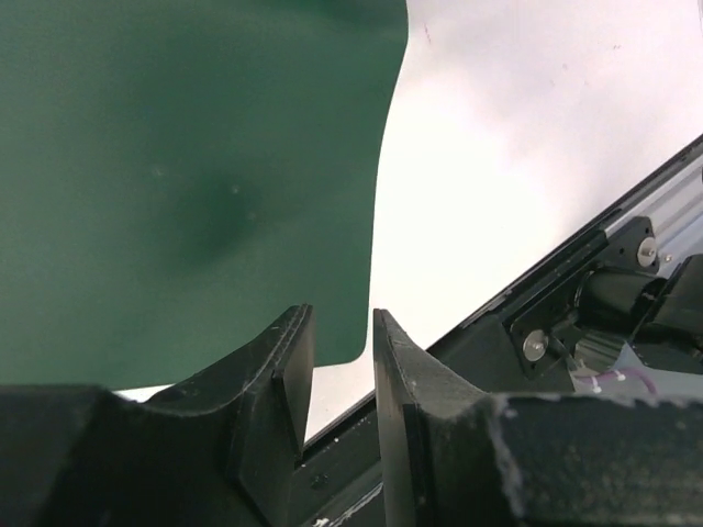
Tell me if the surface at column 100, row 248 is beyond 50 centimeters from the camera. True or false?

false

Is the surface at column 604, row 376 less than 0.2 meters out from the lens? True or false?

false

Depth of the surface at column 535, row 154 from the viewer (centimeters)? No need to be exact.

From the viewpoint of this photo, the surface at column 535, row 154 is 36 centimeters away.

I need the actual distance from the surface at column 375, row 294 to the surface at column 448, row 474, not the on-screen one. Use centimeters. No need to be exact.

The 3D distance between the surface at column 375, row 294 and the surface at column 448, row 474 comes to 28 centimeters.

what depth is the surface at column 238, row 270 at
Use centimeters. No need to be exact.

From where the picture was taken, the surface at column 238, row 270 is about 28 centimeters away.

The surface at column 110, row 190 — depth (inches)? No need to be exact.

Along the camera's viewing axis, the surface at column 110, row 190 is 9 inches out.

